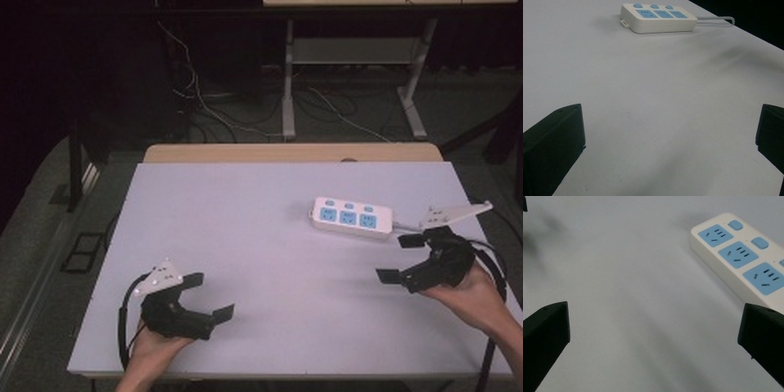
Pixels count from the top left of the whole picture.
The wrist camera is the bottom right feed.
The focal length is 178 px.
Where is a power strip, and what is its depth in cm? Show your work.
Pixel: (750, 265)
Edge pixels: (735, 293), (771, 240)
Apparent size = √((771 − 735)² + (293 − 240)²) = 64 px
True size ≈ 7.9 cm
Depth = focal length × true size ÷ apparent size = 178 × 7.9 ÷ 64 = 22.0 cm
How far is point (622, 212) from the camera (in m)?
0.35
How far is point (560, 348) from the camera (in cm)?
8.4
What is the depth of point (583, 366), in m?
0.21
